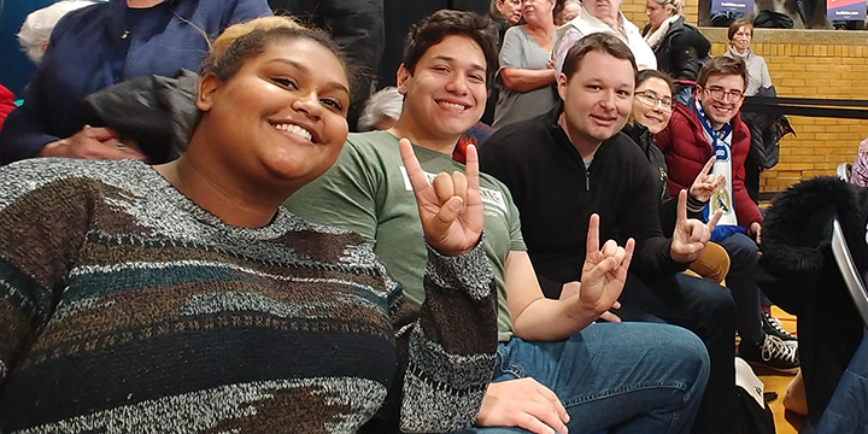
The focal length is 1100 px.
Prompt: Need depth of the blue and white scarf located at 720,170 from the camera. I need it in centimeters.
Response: 376.9 centimeters, roughly.

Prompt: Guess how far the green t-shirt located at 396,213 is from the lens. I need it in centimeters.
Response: Looks like 242.4 centimeters.

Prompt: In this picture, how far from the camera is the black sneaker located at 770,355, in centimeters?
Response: 363.6 centimeters or so.

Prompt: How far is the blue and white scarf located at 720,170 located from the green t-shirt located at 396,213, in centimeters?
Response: They're about 172.4 centimeters apart.

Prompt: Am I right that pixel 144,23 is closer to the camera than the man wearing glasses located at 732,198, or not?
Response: yes

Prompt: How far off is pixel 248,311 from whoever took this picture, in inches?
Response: It's about 76.9 inches away.

